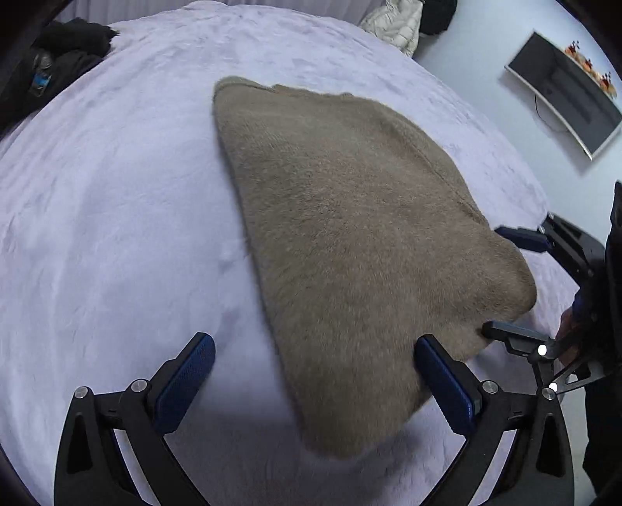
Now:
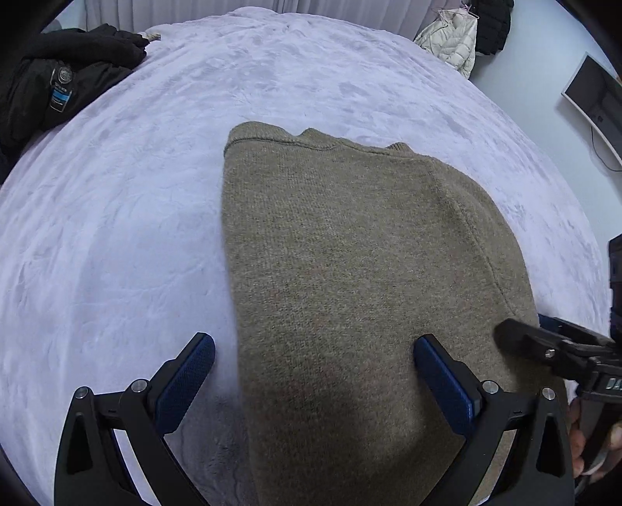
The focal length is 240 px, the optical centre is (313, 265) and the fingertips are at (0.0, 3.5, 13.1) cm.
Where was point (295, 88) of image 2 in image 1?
[255, 62]
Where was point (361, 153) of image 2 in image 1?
[319, 98]
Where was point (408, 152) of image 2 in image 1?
[354, 97]
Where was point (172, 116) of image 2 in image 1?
[155, 84]
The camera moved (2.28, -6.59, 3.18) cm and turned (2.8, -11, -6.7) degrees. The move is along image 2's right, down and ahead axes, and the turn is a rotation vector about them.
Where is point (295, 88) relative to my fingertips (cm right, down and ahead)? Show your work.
Match in image 1: (255, 62)
Lens distortion: too large to triangulate
Depth ≈ 23.3 cm
Right of the camera ≈ -2.1 cm
Down from the camera ≈ -21.4 cm
From the fingertips = (right, down, depth) − fingertips = (-2.1, -21.4, 23.3) − (0.0, 3.5, 13.1) = (-2.1, -24.9, 10.2) cm
Between the fingers? no
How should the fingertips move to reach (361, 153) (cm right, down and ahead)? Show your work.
Match in image 1: (319, 98)
Lens distortion: too large to triangulate
Depth ≈ 16.6 cm
Right of the camera ≈ 3.7 cm
Down from the camera ≈ -8.5 cm
From the fingertips = (right, down, depth) − fingertips = (3.7, -8.5, 16.6) − (0.0, 3.5, 13.1) = (3.7, -12.0, 3.5) cm
Between the fingers? no
